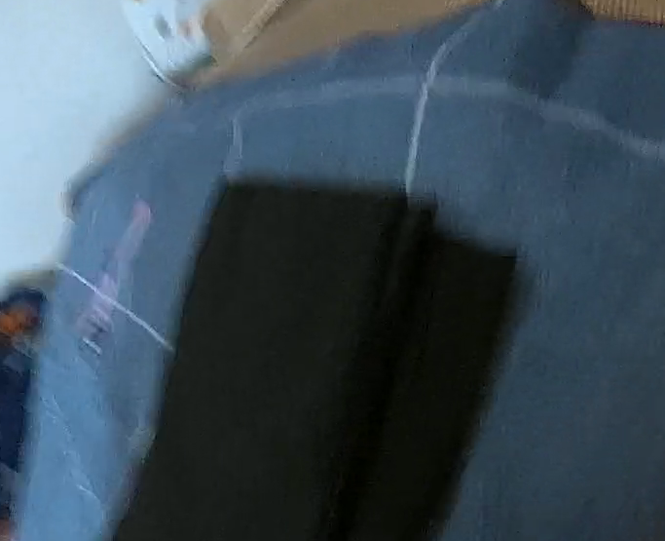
Determine whether point (664, 536) or point (36, 408) is closer to the camera. Point (664, 536).
Determine whether point (143, 2) or point (71, 319) is closer to the camera. Point (71, 319).
Determine whether point (302, 66) or point (57, 513) is closer to the camera. Point (302, 66).
